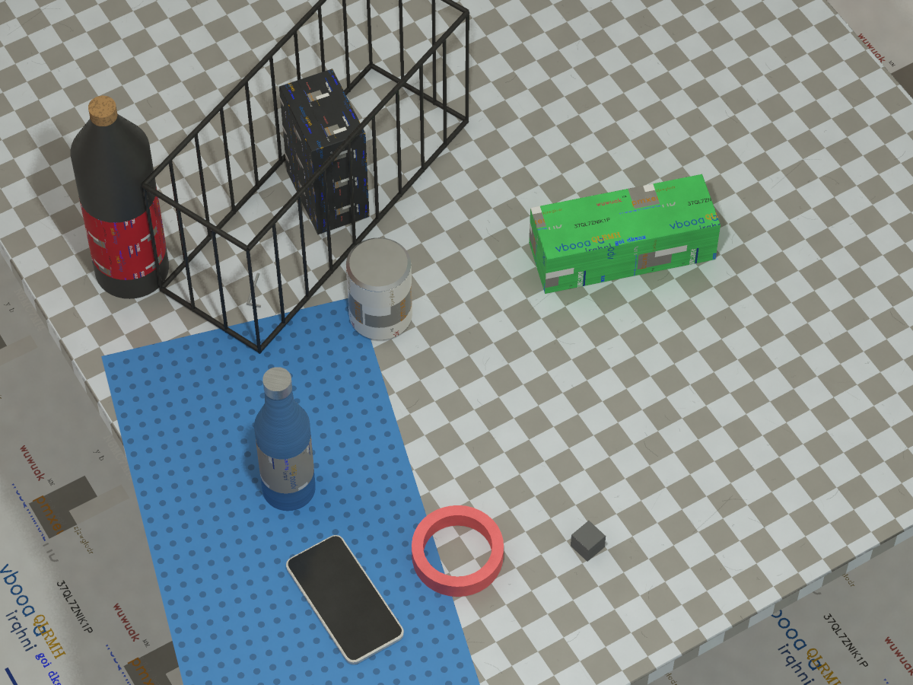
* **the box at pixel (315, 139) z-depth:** 3.0 m.
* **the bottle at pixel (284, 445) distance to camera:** 2.8 m.
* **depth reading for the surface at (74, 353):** 3.0 m.
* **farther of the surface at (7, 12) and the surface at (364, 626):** The surface at (7, 12).
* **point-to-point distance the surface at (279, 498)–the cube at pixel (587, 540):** 0.3 m.
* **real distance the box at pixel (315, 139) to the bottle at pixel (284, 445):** 0.4 m.
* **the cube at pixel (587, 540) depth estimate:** 2.9 m.
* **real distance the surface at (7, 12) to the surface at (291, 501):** 0.8 m.
